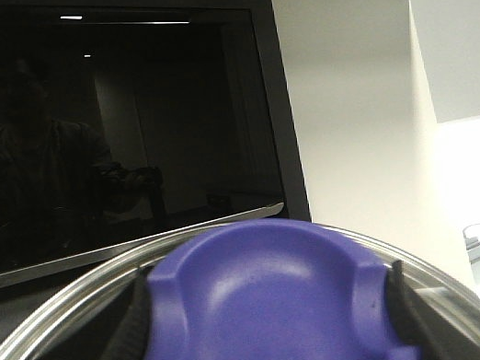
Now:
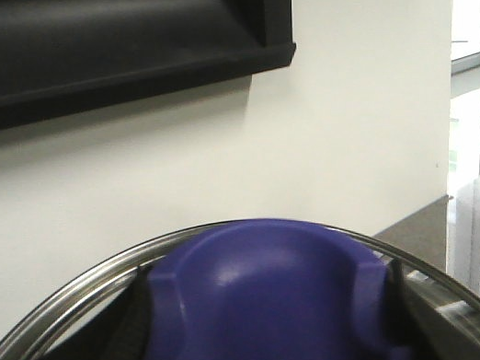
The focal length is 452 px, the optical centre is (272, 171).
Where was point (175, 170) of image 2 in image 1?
out of view
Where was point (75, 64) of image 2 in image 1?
hidden
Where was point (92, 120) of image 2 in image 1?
hidden
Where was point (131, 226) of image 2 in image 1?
out of view
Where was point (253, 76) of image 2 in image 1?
hidden
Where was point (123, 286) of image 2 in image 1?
on the gripper
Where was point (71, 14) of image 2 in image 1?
hidden
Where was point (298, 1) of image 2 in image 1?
hidden
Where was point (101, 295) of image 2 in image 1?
on the gripper
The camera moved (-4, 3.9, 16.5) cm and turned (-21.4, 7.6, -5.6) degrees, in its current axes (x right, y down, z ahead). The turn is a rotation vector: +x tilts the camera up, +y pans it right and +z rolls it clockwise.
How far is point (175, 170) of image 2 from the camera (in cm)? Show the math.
Same point in image 1: out of view, so can't triangulate
Estimated depth ≈ 46.5 cm
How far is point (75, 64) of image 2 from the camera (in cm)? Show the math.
Same point in image 1: hidden, so can't triangulate
Estimated depth ≈ 33.2 cm
